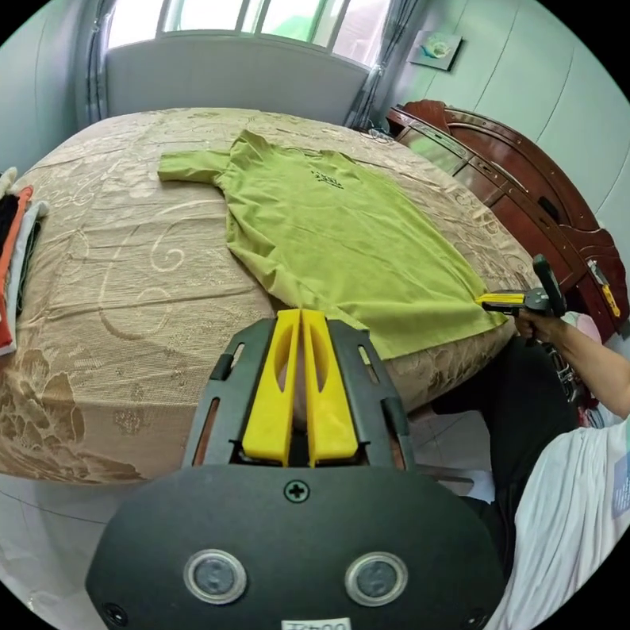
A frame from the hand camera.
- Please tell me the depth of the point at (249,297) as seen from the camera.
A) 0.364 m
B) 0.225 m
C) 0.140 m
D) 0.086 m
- A) 0.364 m
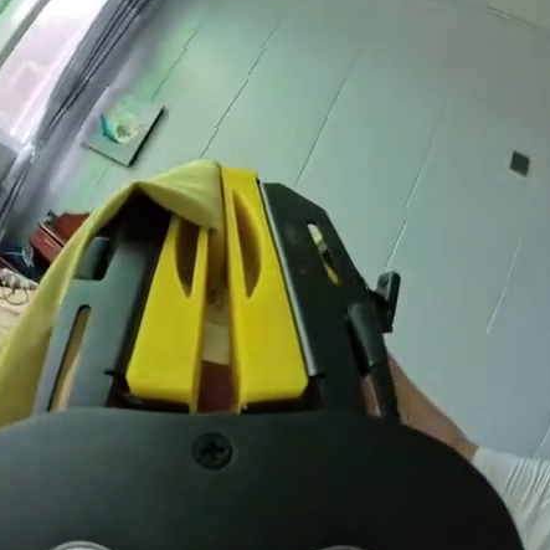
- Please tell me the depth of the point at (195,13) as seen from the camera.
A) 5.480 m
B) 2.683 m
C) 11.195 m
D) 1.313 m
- B) 2.683 m
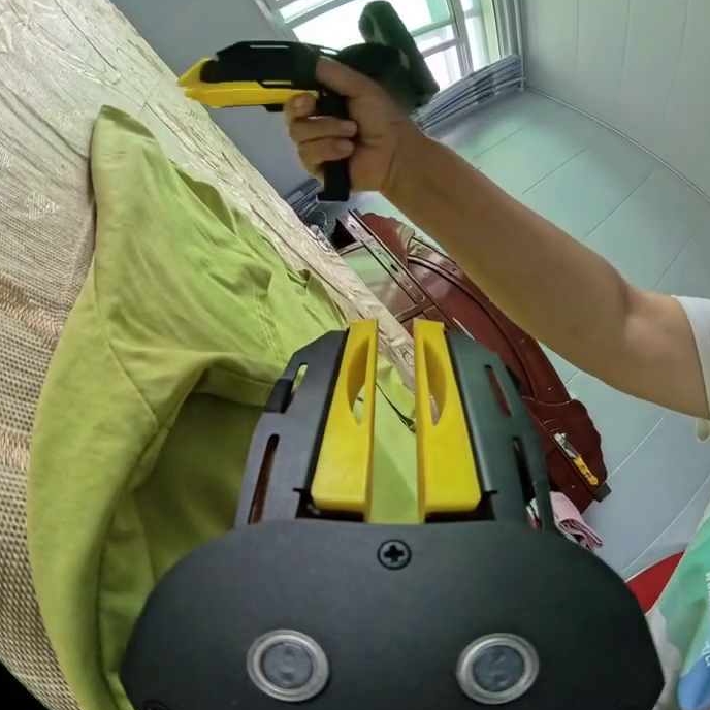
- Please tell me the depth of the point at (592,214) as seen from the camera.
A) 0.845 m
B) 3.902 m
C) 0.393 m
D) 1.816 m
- D) 1.816 m
